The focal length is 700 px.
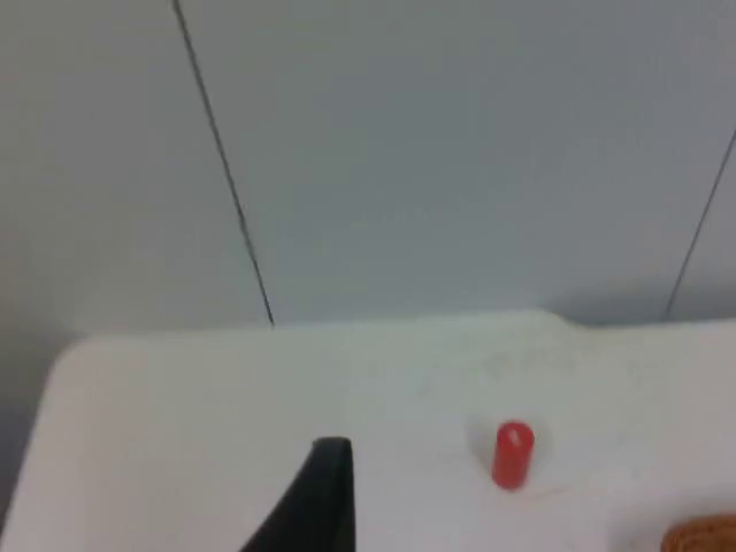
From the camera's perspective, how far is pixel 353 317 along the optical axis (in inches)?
28.78

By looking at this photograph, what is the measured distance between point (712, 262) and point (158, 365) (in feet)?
1.821

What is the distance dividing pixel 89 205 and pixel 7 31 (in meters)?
0.160

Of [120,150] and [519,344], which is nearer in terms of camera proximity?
[120,150]

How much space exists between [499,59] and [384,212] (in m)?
0.167

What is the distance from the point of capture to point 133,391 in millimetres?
693

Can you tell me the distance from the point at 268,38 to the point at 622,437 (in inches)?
17.56

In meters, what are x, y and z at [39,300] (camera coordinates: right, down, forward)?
(-0.319, 0.012, 0.683)

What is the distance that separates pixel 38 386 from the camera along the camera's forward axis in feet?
2.588

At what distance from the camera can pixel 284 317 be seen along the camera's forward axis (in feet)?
2.381

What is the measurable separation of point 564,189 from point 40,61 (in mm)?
416

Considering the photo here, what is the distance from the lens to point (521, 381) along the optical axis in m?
0.677

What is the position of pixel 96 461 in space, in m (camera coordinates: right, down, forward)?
(-0.249, 0.156, 0.642)

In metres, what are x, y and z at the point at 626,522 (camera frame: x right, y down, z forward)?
(0.206, 0.190, 0.578)

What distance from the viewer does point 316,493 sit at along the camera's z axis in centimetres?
12.1

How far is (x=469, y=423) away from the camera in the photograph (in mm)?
648

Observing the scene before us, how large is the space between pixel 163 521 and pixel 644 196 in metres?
0.498

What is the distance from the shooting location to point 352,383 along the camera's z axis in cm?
68.5

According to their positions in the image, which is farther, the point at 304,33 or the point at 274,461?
the point at 274,461

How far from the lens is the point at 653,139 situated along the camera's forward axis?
1.874 ft
